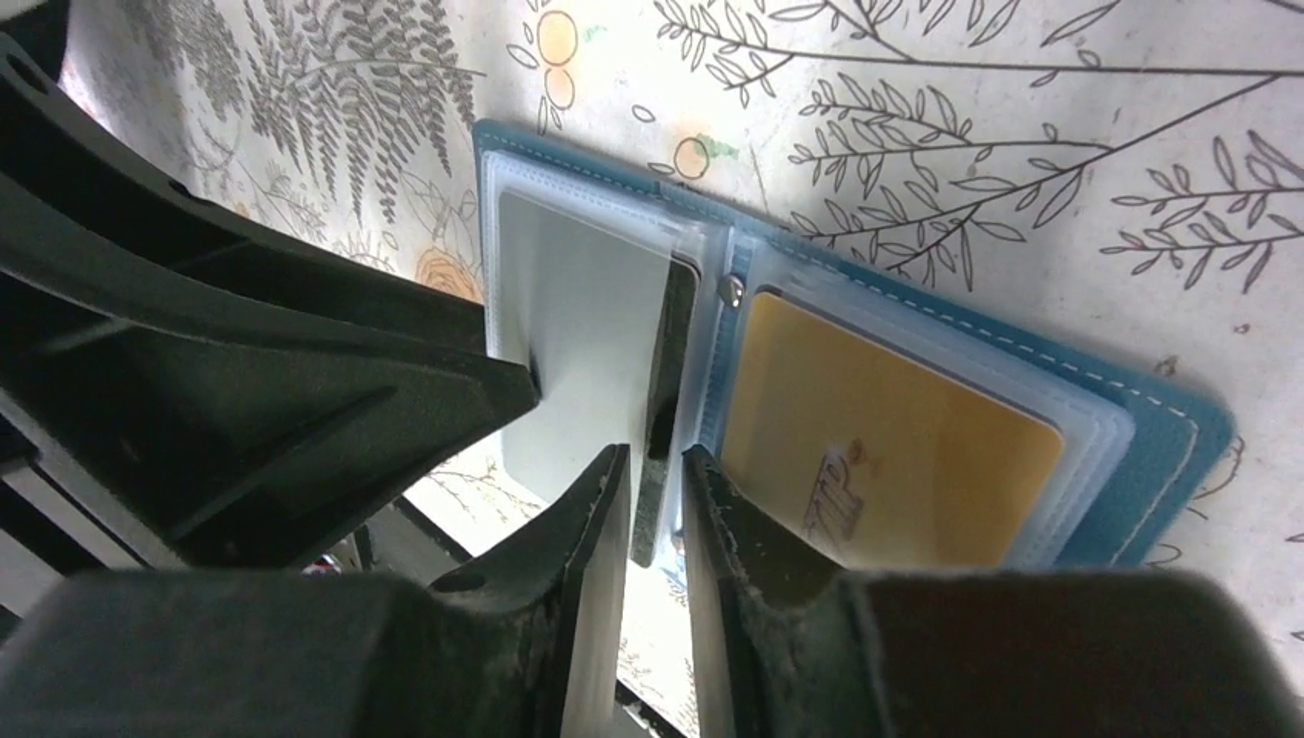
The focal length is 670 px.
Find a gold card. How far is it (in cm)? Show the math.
Pixel: (898, 468)
Endpoints: (732, 392), (1018, 529)
Size in the image = √((1018 − 732)² + (529 − 392)²) = 317 px
Physical size ≈ 5.6 cm
Depth = focal length × physical size / size in the image = 670 × 5.6 / 317 = 11.8 cm
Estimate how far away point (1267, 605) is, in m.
0.093
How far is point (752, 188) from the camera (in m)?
0.124
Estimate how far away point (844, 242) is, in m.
0.116
